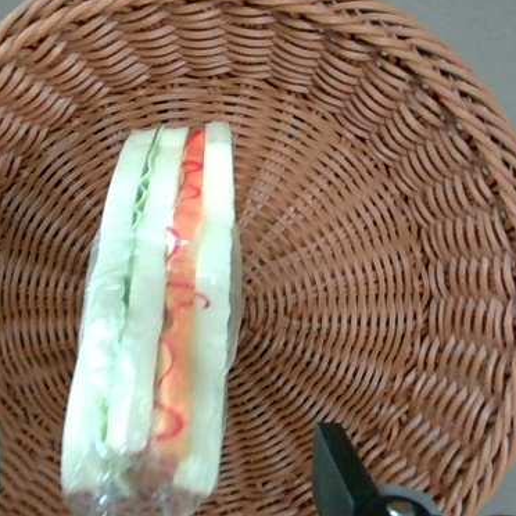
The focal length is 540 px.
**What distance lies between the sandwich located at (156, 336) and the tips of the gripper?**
3.0 cm.

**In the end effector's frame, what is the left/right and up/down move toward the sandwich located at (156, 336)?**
0.2 cm to the left, then 2.4 cm up.

